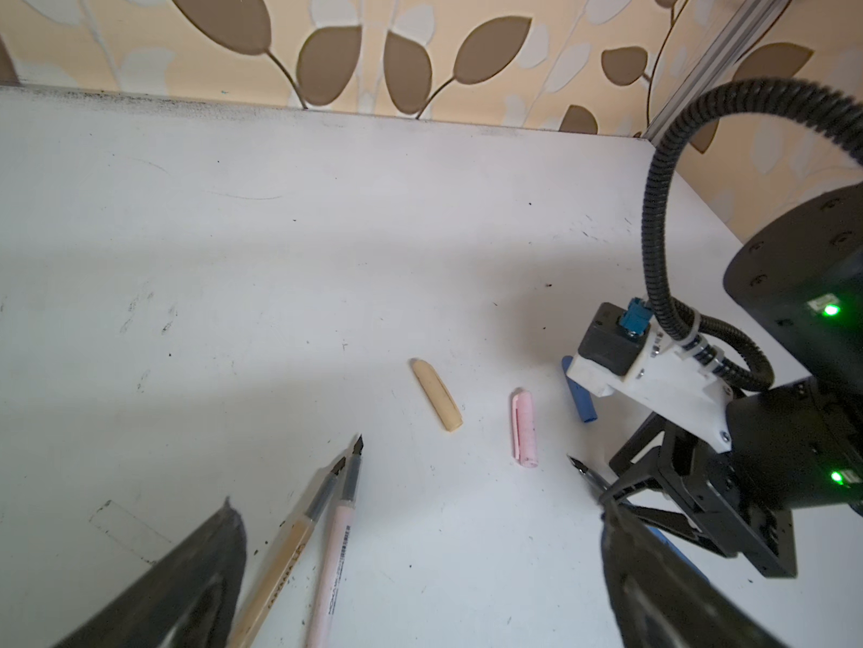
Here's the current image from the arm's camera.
<question>State the gripper-frame displacement from the fingertips to the tan pen. Report lengths in centimeters. No need to be exact. Format: JSON Count right and up and forward as positive.</question>
<answer>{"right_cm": -9, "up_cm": -12, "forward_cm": 5}</answer>
<question>Tell the distance of the fingers tips to the pale pink pen cap. Report lengths in centimeters. No need to be exact. Format: JSON</question>
<answer>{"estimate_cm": 21}</answer>
